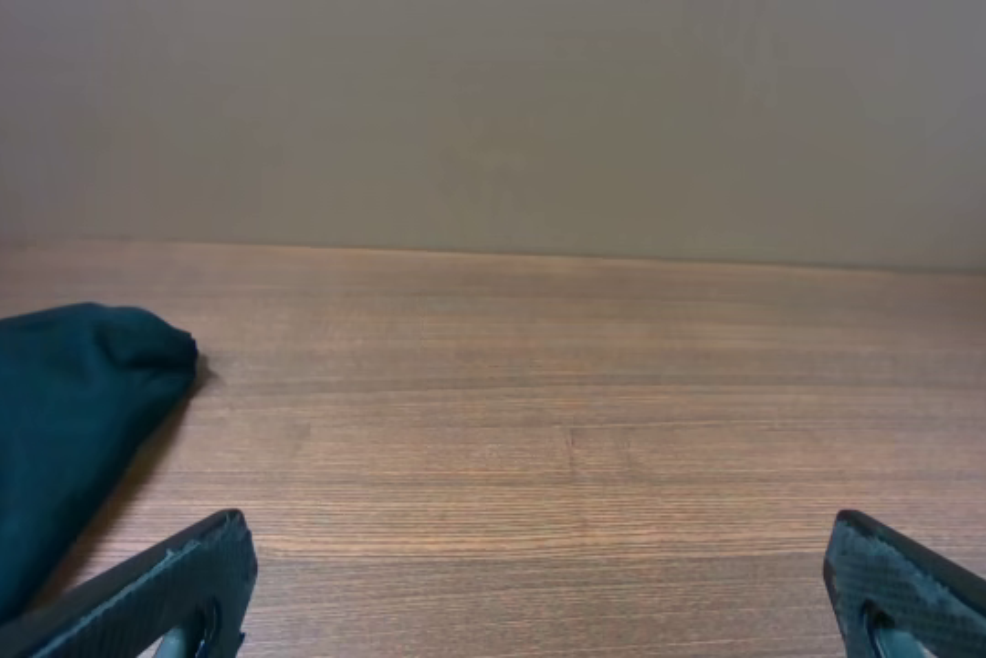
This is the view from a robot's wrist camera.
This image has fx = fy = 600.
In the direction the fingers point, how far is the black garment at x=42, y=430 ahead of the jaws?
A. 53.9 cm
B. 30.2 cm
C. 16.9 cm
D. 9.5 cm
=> C
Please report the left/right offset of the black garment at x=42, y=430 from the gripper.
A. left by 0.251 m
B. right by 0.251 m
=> A
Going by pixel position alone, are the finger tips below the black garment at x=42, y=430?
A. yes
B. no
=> A
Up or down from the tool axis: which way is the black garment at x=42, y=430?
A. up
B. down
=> B
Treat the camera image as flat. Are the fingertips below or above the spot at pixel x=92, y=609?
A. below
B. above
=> B
